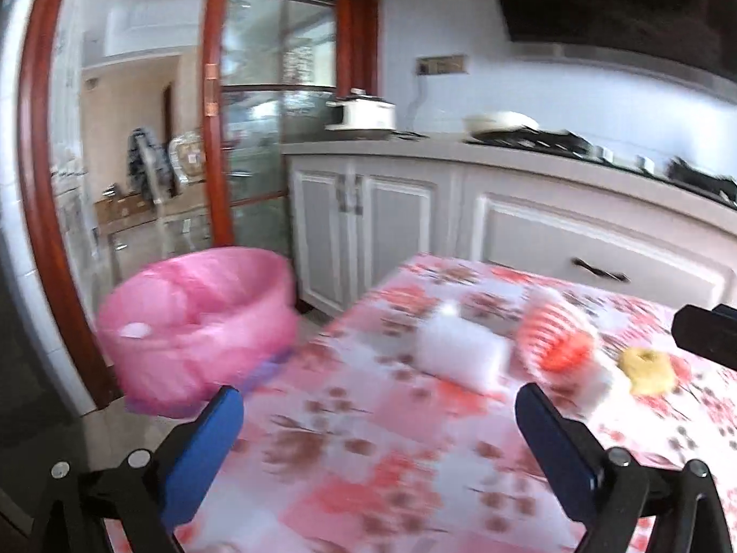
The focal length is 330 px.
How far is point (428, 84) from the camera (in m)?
1.26
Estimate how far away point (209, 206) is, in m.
1.17
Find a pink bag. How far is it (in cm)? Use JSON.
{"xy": [195, 328], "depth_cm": 24.5}
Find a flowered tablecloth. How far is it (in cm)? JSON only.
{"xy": [381, 479], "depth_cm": 21.2}
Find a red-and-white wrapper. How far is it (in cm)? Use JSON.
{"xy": [558, 341], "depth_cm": 26.9}
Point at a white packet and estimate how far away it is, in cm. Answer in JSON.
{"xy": [458, 349], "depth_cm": 28.2}
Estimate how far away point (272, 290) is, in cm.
30.8
